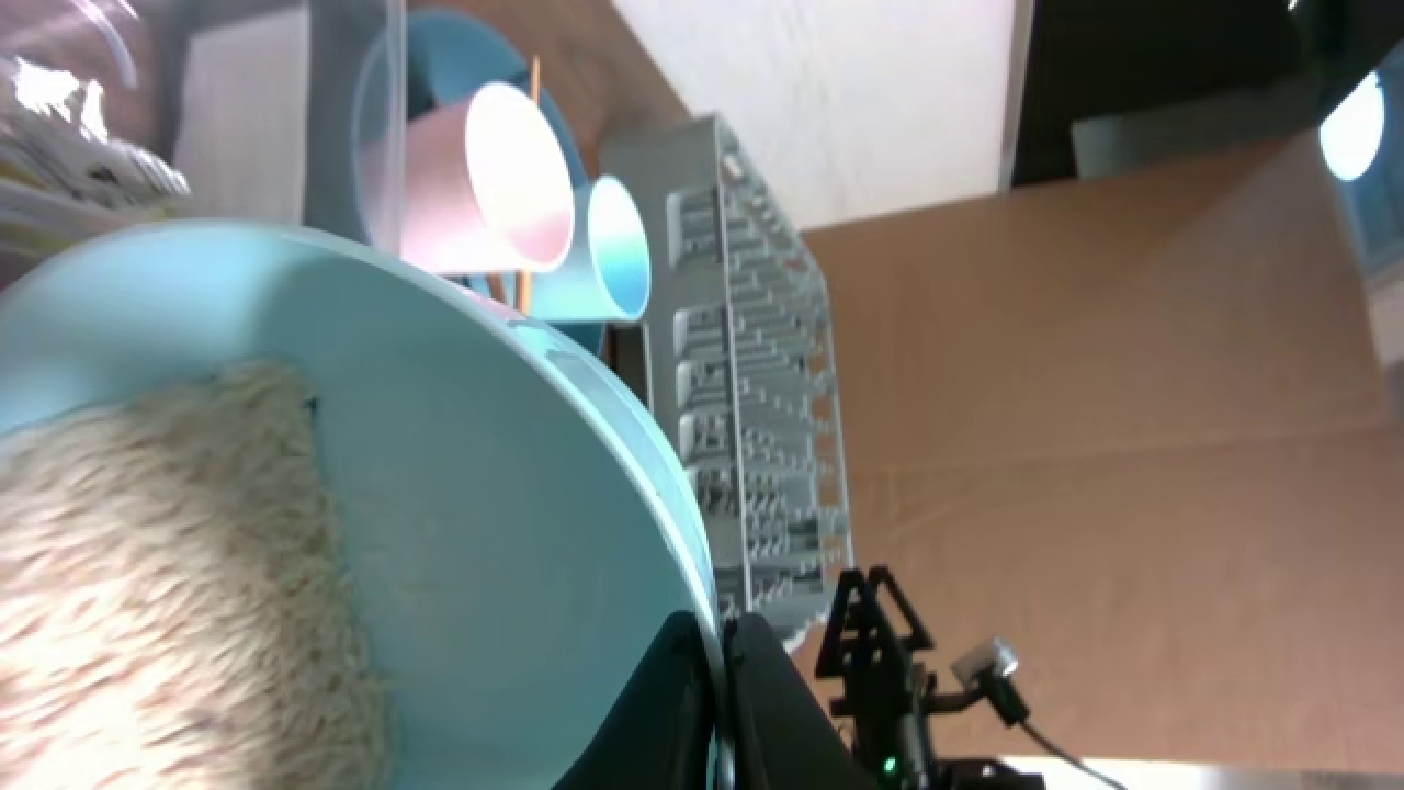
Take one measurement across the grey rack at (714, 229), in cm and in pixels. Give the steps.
Actual size ≈ 50.7 cm
Opposite edges: (693, 124), (795, 643)
Size in the image = √((795 − 693)² + (643 − 124)²) = 529 px
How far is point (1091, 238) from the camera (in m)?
1.056
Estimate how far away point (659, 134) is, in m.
0.574
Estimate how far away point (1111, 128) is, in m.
1.009
